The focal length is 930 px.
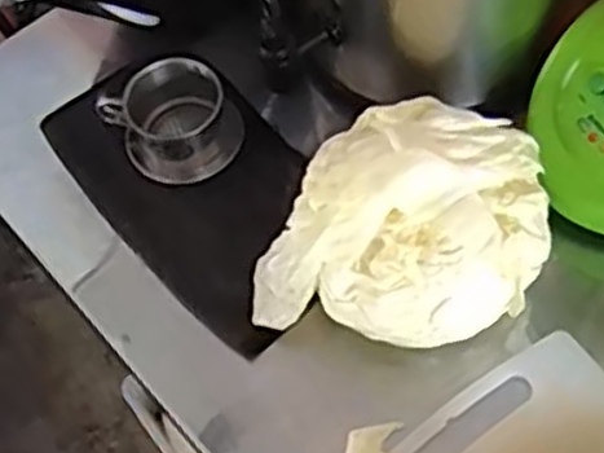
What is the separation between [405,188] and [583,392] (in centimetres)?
18.6

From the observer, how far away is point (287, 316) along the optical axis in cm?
65.3

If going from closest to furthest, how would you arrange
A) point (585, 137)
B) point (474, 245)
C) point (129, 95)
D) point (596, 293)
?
point (474, 245) → point (585, 137) → point (129, 95) → point (596, 293)

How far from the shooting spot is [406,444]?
0.624 m

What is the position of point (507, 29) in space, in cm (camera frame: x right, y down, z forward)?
(15.2, -14.5, 68.1)

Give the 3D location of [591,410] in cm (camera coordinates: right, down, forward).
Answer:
(19.3, 12.3, 61.3)

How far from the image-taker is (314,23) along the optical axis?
70.6 centimetres

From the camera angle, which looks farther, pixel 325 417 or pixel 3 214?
pixel 3 214

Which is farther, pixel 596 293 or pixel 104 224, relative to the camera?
pixel 596 293

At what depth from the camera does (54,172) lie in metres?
0.763

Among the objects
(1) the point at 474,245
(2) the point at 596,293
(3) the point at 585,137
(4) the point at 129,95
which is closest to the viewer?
(1) the point at 474,245

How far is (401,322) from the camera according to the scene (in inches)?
23.56

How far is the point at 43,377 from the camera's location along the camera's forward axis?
152.0 cm

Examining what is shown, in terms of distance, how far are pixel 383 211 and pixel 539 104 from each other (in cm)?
17.0

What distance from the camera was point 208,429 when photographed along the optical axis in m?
0.656

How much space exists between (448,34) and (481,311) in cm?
21.7

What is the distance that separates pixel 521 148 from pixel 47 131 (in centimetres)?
38.4

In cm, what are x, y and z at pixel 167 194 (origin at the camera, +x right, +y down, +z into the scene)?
(-10.4, -2.4, 73.0)

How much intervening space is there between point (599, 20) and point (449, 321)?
25.5cm

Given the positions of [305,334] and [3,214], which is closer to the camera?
[305,334]

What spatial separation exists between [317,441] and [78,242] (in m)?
0.244

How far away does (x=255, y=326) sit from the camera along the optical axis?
2.197 ft

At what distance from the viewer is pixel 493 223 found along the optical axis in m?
0.594
